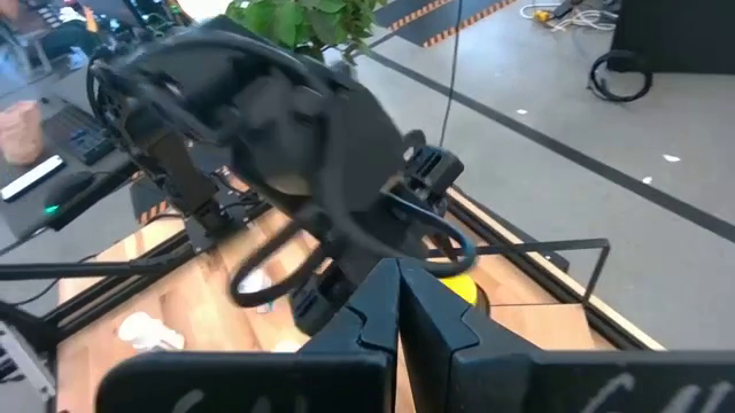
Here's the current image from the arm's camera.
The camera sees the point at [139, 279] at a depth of 729 mm.
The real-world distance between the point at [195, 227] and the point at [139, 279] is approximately 142 mm.
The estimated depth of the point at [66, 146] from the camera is 1019 mm.
